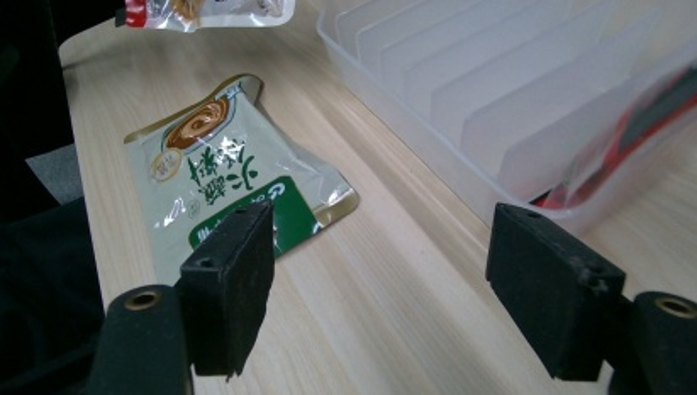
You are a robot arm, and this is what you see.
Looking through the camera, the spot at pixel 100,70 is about 398mm away.
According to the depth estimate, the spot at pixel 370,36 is 230mm from the camera.
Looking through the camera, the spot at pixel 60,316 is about 265mm away.
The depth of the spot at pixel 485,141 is 179mm.
